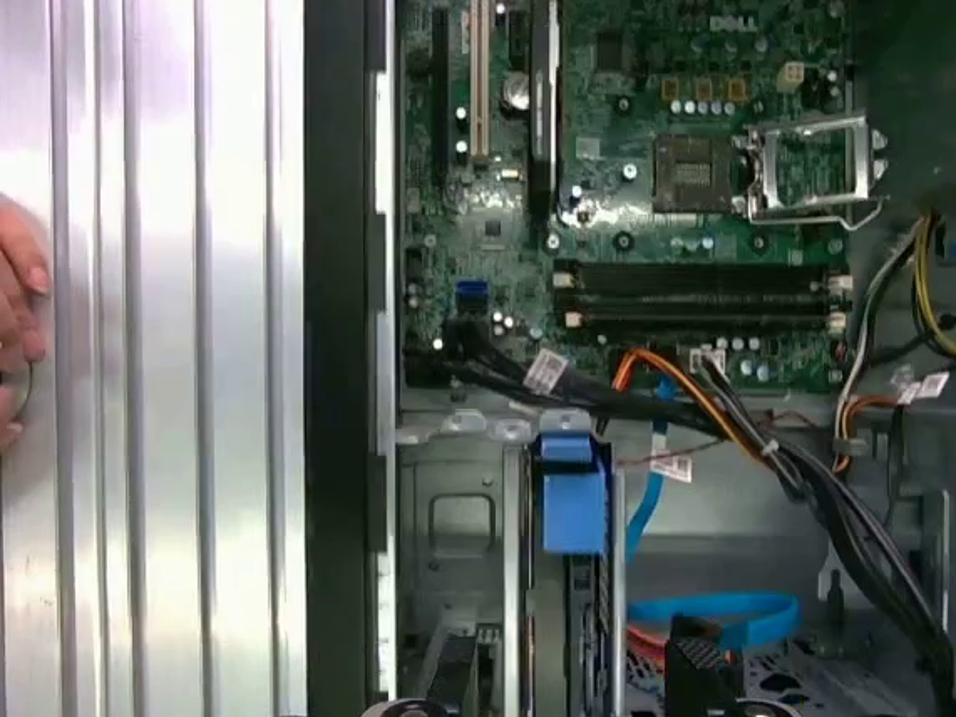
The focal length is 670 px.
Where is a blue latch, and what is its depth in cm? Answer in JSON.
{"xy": [575, 495], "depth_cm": 22.3}
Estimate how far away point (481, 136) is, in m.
0.35
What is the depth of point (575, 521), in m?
0.22
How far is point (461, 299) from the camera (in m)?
0.35
